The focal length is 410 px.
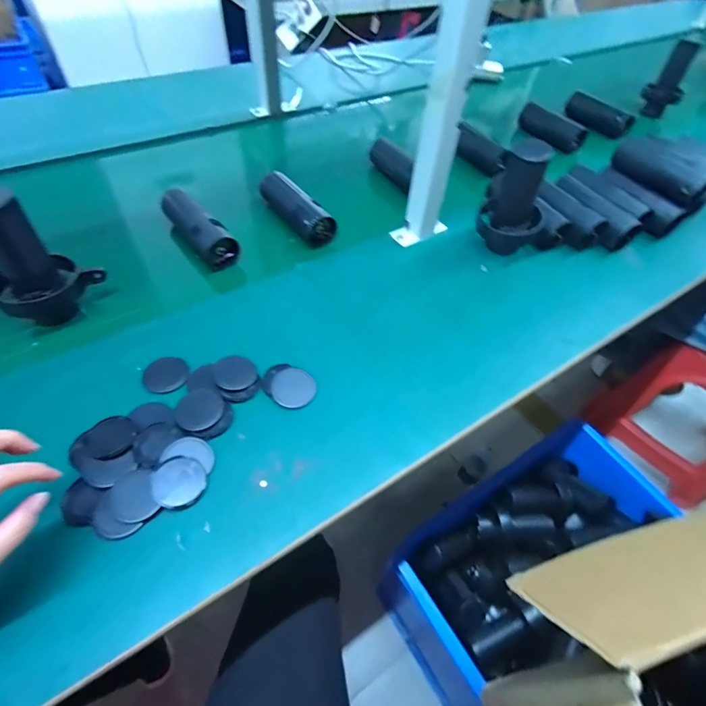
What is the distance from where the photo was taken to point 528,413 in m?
1.47

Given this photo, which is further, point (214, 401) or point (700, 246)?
point (700, 246)

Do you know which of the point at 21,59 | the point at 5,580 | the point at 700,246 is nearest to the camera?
the point at 5,580

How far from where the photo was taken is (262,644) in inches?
19.83

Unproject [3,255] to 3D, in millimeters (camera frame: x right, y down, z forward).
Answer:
(-401, -112, 466)

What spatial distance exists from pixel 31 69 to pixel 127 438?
1890 millimetres

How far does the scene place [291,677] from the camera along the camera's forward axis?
486 millimetres

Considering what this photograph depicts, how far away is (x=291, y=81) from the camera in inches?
40.20

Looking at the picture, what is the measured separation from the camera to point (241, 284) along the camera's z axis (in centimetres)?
60.2

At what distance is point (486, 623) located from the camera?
28.87 inches

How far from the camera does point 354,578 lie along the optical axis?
1052mm

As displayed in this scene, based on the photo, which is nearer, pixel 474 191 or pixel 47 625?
pixel 47 625

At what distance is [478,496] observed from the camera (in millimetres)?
825

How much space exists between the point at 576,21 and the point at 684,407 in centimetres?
188.4

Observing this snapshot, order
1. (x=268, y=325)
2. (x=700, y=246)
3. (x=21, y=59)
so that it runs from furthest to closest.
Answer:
(x=21, y=59)
(x=700, y=246)
(x=268, y=325)

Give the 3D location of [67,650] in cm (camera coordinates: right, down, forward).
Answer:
(-23.2, 24.2, 33.1)

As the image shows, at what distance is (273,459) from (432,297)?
1.185 feet

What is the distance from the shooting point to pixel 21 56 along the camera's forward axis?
1.47 meters

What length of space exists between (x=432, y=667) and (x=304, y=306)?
32.88 inches

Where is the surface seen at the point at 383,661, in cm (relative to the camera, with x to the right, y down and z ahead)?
(6.8, 70.0, 92.3)

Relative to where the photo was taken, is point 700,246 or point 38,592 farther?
point 700,246

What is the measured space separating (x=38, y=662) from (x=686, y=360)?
1.34 meters

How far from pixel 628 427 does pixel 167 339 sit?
1290 millimetres
